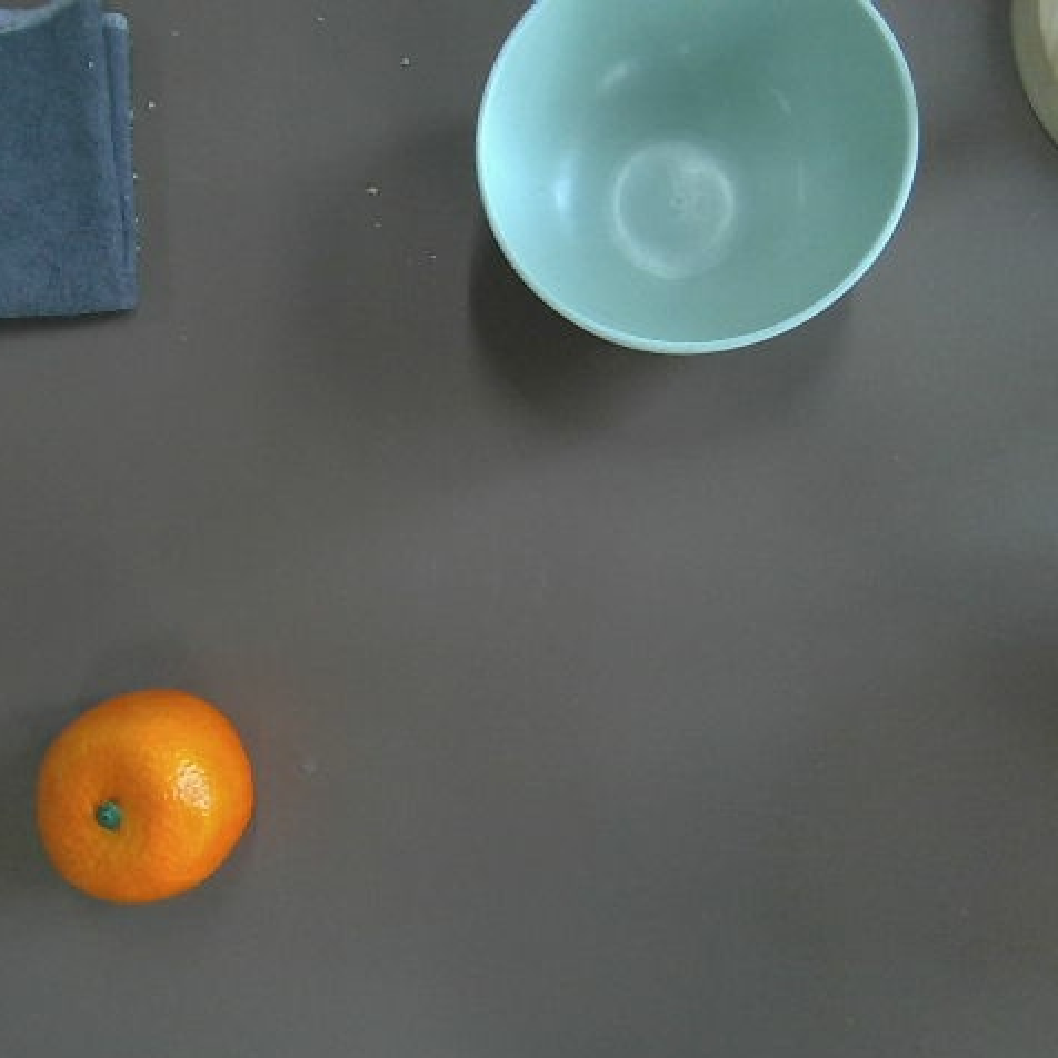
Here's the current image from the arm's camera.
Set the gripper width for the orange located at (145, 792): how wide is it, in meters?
Roughly 0.072 m

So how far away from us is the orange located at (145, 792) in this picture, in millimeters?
Roughly 336 mm

